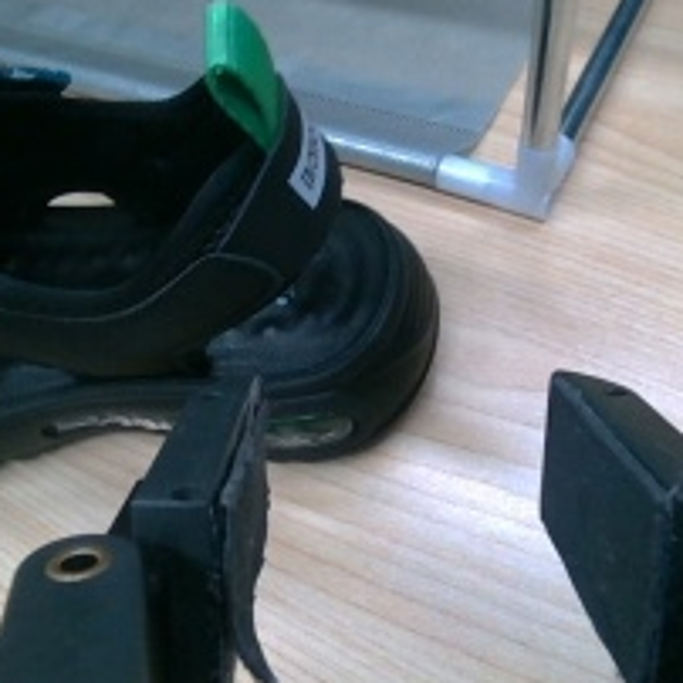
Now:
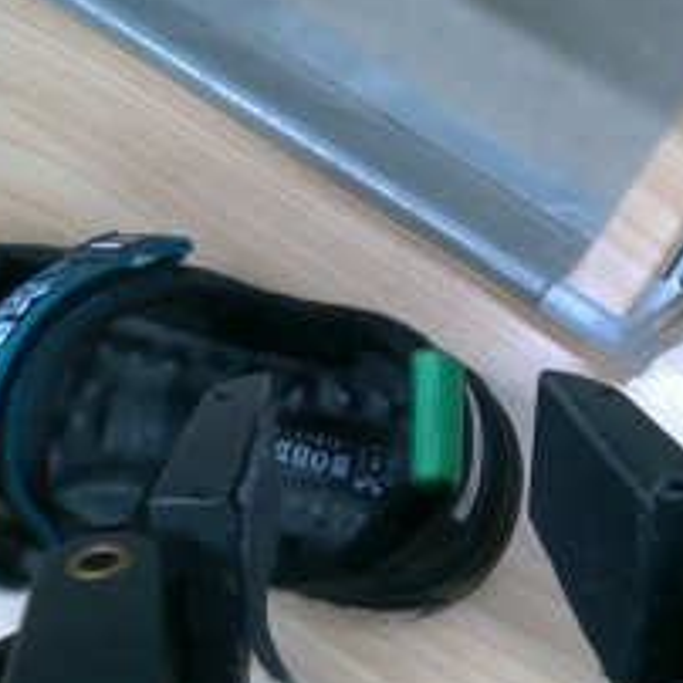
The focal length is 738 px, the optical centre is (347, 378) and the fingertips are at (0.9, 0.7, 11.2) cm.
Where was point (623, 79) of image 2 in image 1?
[488, 23]
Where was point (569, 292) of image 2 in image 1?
[459, 159]
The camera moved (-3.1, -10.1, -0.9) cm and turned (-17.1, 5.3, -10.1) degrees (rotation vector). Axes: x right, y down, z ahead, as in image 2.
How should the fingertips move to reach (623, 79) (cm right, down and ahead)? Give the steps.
In image 1: (488, 23)
Lens distortion: small
With the camera's turn undone = (488, 23) rotated by (17.1, -5.3, 10.1) degrees = (534, -259)
Parallax in y = -259 - 79 = -338 px
Pixels from centre = -259 - 378 = -637 px
Depth = (focal length * move down - pixels from centre * move ahead) / parallax = (738 * (-10.1) - (-637) * (-0.9)) / (-338) = (-7453.8 - 573.3) / (-338) = -8027.1 / (-338) = 23.7 cm
Right of the camera ~ 9.0 cm
Down from the camera ~ -9.7 cm
Offset = (right, down, depth) - fingertips = (9.0, -9.7, 23.7) - (0.9, 0.7, 11.2) = (8.1, -10.4, 12.5) cm
Is that point where the fingertips would close? no
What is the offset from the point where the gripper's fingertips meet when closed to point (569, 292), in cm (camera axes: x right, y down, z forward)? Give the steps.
In image 1: (459, 159)
Lens distortion: small
With the camera's turn undone = (459, 159) rotated by (17.1, -5.3, 10.1) degrees = (463, -85)
Parallax in y = -85 - 292 = -377 px
Pixels from centre = -85 - 378 = -463 px
Depth = (focal length * move down - pixels from centre * move ahead) / parallax = (738 * (-10.1) - (-463) * (-0.9)) / (-377) = (-7453.8 - 416.7) / (-377) = -7870.5 / (-377) = 20.9 cm
Right of the camera = (x - centre x) * depth / focal length = (569 - 347) * 20.9 / 738 = 6.3 cm
Down from the camera = (y - centre y) * depth / focal length = (292 - 378) * 20.9 / 738 = -2.4 cm
Offset = (right, down, depth) - fingertips = (6.3, -2.4, 20.9) - (0.9, 0.7, 11.2) = (5.4, -3.1, 9.7) cm
Is that point where the fingertips would close? no
